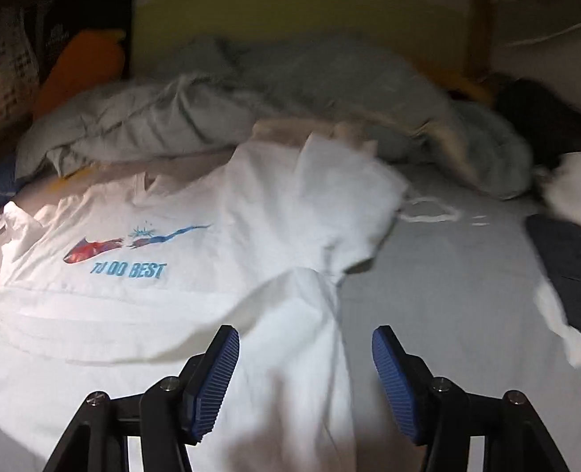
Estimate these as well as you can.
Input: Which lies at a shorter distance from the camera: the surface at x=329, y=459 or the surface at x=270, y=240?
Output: The surface at x=329, y=459.
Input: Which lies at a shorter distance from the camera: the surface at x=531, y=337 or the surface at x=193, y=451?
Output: The surface at x=193, y=451.
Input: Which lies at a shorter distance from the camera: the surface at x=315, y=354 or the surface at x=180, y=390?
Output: The surface at x=180, y=390.
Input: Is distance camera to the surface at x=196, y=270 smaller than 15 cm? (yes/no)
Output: No.
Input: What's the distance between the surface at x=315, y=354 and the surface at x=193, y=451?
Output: ~11.3 cm.
